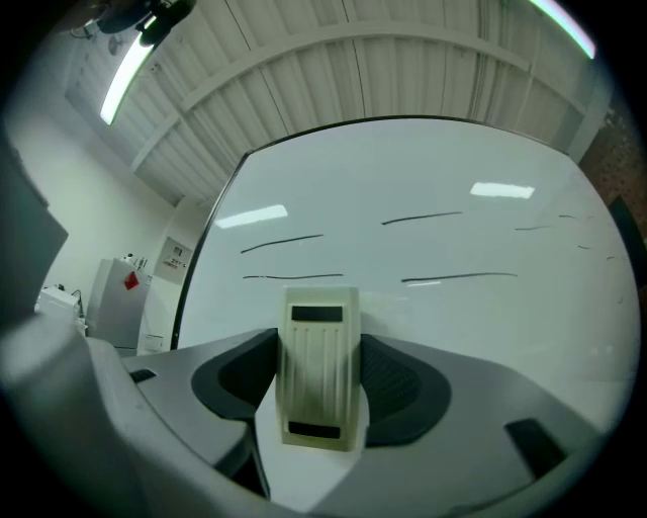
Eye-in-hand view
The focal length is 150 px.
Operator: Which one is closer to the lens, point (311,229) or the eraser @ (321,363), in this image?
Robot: The eraser @ (321,363).
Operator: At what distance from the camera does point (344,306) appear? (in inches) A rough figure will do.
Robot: 4 in.
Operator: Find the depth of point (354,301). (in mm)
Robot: 104 mm.
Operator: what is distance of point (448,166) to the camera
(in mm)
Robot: 161 mm.
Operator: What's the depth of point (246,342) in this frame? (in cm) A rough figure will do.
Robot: 8 cm.
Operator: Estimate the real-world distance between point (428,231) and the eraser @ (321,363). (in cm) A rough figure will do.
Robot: 15 cm.
